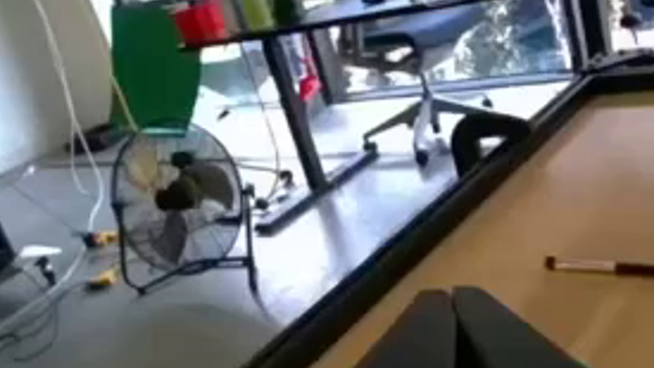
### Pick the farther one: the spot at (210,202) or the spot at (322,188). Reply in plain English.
That's the spot at (322,188).

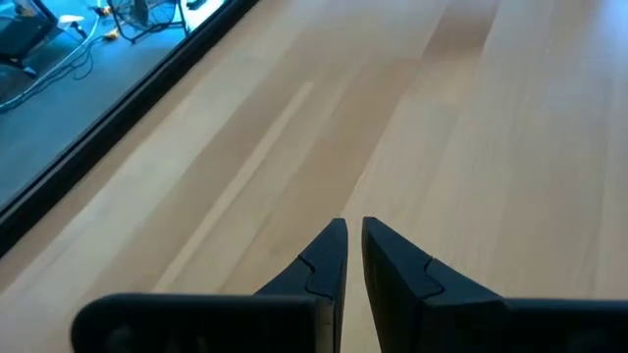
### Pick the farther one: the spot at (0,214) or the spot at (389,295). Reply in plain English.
That's the spot at (0,214).

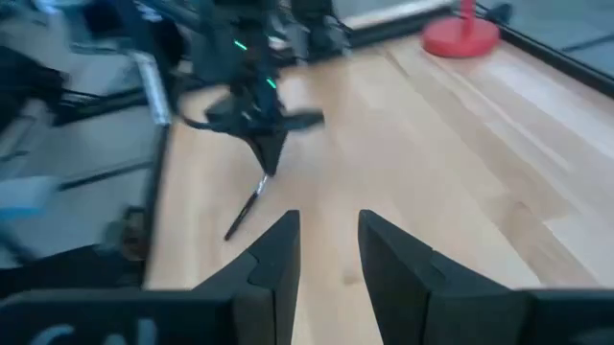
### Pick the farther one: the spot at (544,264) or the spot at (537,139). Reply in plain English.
That's the spot at (537,139).

